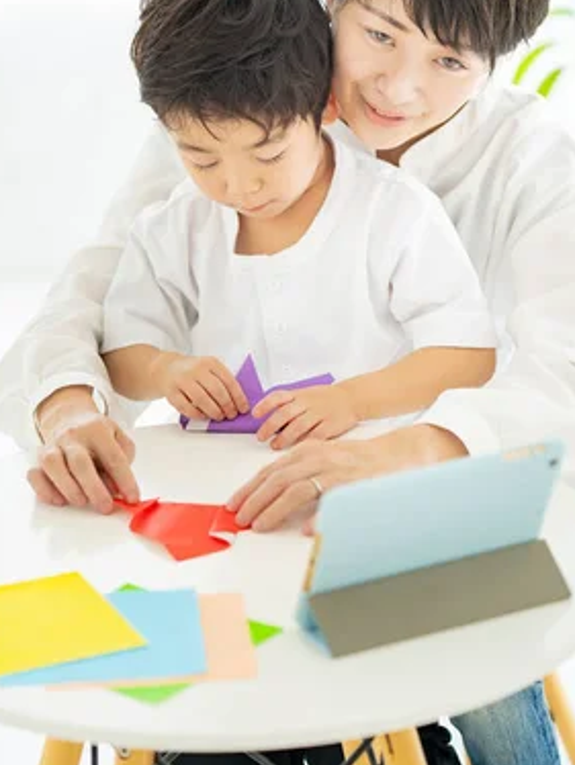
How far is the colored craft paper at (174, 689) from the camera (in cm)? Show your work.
Opposite edges: (130, 699), (277, 626)
Real size ≈ 10.9 cm
Size in the image = √((277 - 130)² + (699 - 626)²) = 164 px
Focal length ≈ 1480 px
Distance = focal length × real size / size in the image = 1480 × 10.9 / 164 = 98.4 cm
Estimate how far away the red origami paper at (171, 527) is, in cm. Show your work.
Opposite edges: (128, 520), (241, 530)
Real size ≈ 9.5 cm
Size in the image = √((241 - 128)² + (530 - 520)²) = 113 px
Distance = focal length × real size / size in the image = 1480 × 9.5 / 113 = 124.4 cm
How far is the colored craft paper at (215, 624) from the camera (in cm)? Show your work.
Opposite edges: (47, 685), (254, 675)
Real size ≈ 14.6 cm
Size in the image = √((254 - 47)² + (685 - 675)²) = 207 px
Distance = focal length × real size / size in the image = 1480 × 14.6 / 207 = 104.4 cm
